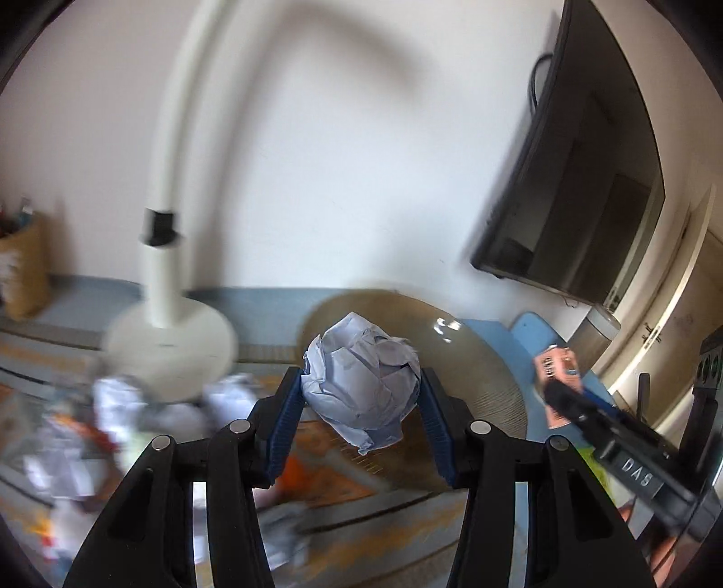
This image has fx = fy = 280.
Out of the ribbed golden-brown bowl seen at (492,375) and the crumpled pale-blue paper ball seen at (359,385), which is closer in?
Answer: The crumpled pale-blue paper ball
For the patterned rug seen at (356,506) and pixel (321,91), which is farther from the camera?
Answer: Pixel (321,91)
Estimate depth: pixel (294,271). I need it in m. Roughly is fine.
Answer: About 0.37 meters
Could you check if pixel (480,144) is closer to the camera than 0.2 meters?
Answer: No
Taking 0.12 meters as the threshold, is pixel (262,470) beyond it from the camera?
Answer: No
